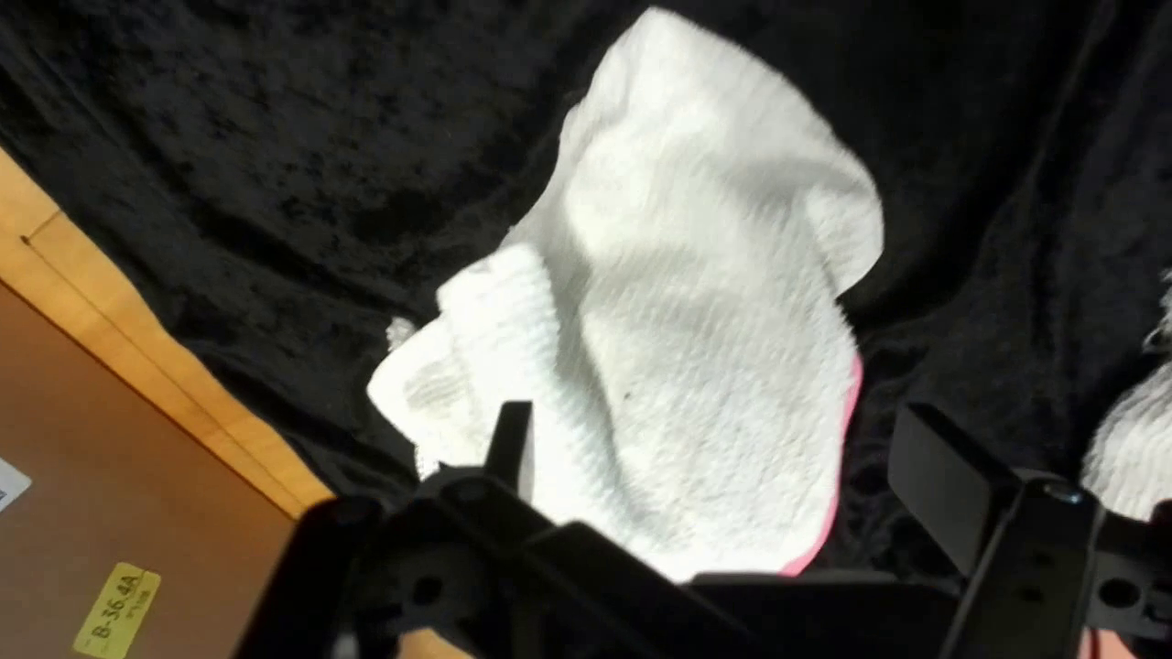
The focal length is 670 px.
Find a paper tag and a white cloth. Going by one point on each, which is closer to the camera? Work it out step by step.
Paper tag: pixel (107, 632), depth ≈ 35.9 cm
White cloth: pixel (645, 317), depth ≈ 24.8 cm
Compare the depths: 24.8 < 35.9
Closer to the camera: white cloth
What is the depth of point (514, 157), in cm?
29.5
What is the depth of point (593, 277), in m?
0.26
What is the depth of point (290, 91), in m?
0.30
